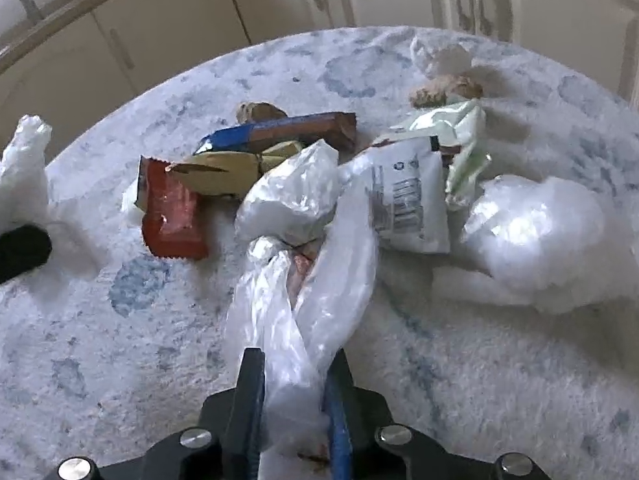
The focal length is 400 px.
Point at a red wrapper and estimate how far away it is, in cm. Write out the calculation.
Pixel: (172, 233)
Edge pixels: (145, 210), (197, 206)
Span in pixels = √((197 − 145)² + (210 − 206)²) = 52 px
Actual span ≈ 2.7 cm
Distance = focal length × actual span / span in pixels = 400 × 2.7 / 52 = 20.8 cm
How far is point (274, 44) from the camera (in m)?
0.349
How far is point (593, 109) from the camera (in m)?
0.187
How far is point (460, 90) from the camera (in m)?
0.195
